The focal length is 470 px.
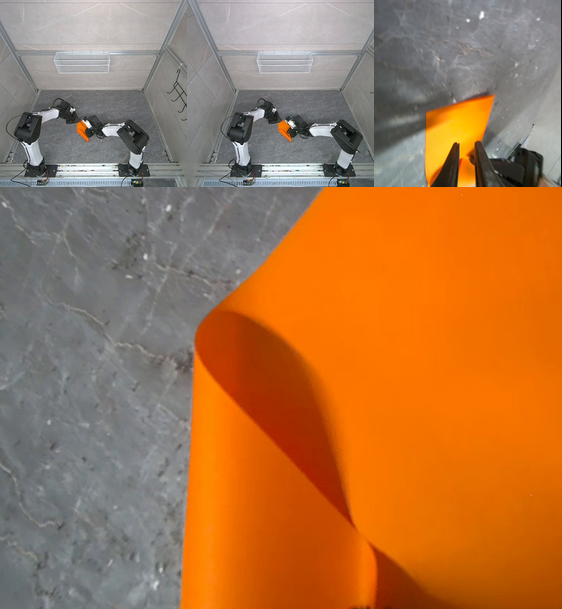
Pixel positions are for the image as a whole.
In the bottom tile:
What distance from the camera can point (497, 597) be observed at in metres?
0.086

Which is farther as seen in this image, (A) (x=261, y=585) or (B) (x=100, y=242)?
(B) (x=100, y=242)

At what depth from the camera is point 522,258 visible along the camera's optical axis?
0.285 feet

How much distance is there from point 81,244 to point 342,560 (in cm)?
12.0

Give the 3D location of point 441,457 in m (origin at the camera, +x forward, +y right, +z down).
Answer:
(0.093, 0.034, 0.012)

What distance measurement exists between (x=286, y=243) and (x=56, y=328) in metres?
0.080

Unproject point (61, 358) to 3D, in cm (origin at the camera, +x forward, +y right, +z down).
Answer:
(15.5, -6.3, -1.2)

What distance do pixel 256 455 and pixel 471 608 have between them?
0.055m

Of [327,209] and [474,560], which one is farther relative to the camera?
[327,209]

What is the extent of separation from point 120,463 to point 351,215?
0.287 ft

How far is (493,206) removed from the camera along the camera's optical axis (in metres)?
0.091

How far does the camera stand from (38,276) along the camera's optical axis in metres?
0.165

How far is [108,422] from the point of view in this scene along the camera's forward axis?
0.471ft

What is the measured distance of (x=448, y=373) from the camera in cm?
9.3

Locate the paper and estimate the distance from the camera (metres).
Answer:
(527, 294), 0.086 metres

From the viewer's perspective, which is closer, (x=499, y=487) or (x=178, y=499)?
(x=499, y=487)

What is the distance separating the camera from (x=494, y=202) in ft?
0.297

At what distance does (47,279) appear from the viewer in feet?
0.533
